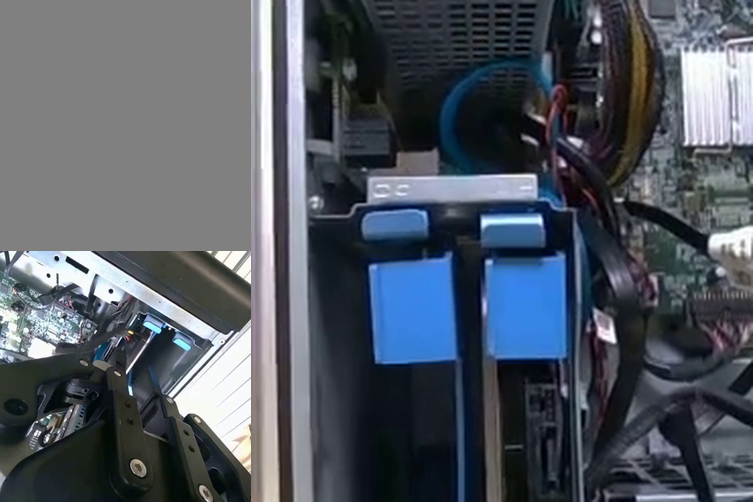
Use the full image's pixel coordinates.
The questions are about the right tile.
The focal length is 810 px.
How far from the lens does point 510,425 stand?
8.20 inches

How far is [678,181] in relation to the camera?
347mm

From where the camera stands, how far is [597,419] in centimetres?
26.1

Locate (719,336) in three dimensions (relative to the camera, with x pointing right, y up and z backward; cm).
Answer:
(9.1, -3.6, -33.5)

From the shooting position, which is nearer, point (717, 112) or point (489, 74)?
point (489, 74)

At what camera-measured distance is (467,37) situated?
0.807ft

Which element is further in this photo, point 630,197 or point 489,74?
point 630,197

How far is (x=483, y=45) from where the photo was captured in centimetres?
25.4

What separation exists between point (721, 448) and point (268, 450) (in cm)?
19.8

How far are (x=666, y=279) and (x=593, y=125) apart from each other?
75 mm

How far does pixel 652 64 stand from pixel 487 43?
0.198 feet

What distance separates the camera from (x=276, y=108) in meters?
0.198

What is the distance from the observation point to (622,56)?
0.905 ft

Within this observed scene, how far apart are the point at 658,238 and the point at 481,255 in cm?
15.1

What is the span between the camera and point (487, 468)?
0.695ft

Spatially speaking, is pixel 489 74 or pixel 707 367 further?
pixel 707 367

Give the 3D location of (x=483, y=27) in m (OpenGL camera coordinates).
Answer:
(-0.005, 0.065, -0.240)
